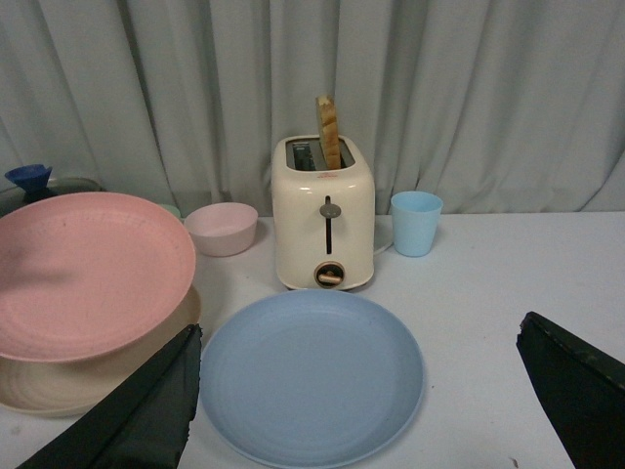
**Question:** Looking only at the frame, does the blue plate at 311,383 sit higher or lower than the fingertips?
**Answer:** The blue plate at 311,383 is lower in the frame.

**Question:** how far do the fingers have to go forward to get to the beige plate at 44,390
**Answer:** The beige plate at 44,390 lies ahead of the gripper tips, along the gripper axis, by 189 mm.

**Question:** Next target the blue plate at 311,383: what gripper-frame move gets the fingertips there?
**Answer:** Reaching the blue plate at 311,383 means the fingers travel 11 mm left, 257 mm down and 194 mm forward.

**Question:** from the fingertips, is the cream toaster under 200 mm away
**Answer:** No

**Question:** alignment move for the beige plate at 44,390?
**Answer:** Depth aside, aligning with the beige plate at 44,390 needs a move of 286 mm left and 264 mm down.

